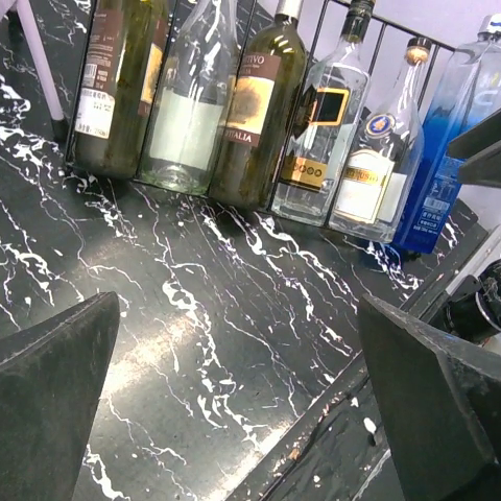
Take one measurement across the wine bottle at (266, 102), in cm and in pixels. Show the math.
True span ≈ 7.2 cm
Endpoints: (234, 94), (294, 109)
Span in the image = sqrt((294 - 234)^2 + (109 - 94)^2) = 62 px
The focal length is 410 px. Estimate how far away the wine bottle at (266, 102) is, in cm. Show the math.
Depth = focal length * true span / span in the image = 410 * 7.2 / 62 = 47.6 cm
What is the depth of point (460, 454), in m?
0.081
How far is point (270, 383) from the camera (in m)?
0.435
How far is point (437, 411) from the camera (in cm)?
9.0
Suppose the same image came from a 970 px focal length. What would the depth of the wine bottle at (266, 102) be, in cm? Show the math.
Depth = focal length * true span / span in the image = 970 * 7.2 / 62 = 112.6 cm
